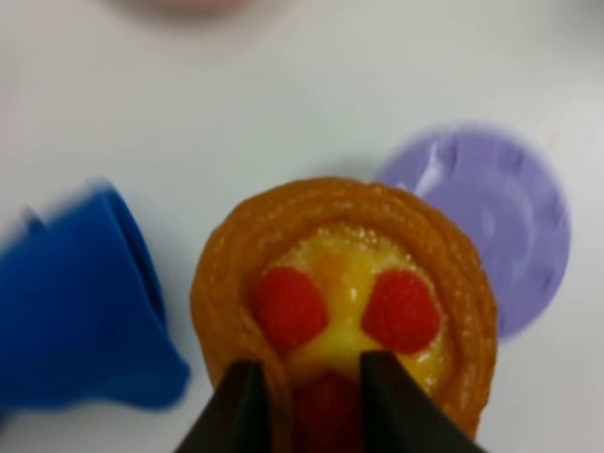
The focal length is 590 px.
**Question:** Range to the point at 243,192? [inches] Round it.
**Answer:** Maybe 10 in.

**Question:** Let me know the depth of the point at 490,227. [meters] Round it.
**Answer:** Roughly 0.25 m from the viewpoint.

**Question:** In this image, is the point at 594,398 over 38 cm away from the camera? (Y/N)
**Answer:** N

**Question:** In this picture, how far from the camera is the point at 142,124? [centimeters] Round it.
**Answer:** That's 26 cm.

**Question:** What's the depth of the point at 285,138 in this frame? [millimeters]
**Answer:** About 259 mm.

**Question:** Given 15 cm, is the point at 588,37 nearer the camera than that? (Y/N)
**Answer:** N

